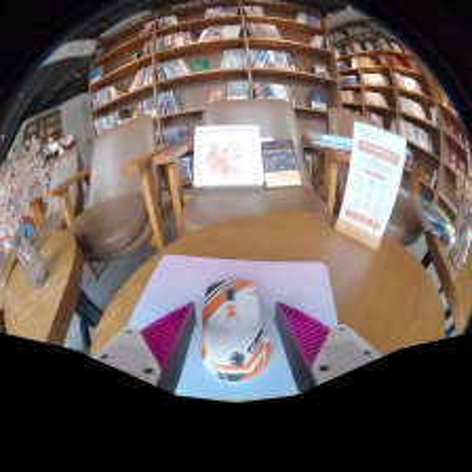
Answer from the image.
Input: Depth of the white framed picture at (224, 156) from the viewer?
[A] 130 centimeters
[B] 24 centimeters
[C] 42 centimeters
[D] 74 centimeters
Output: [D]
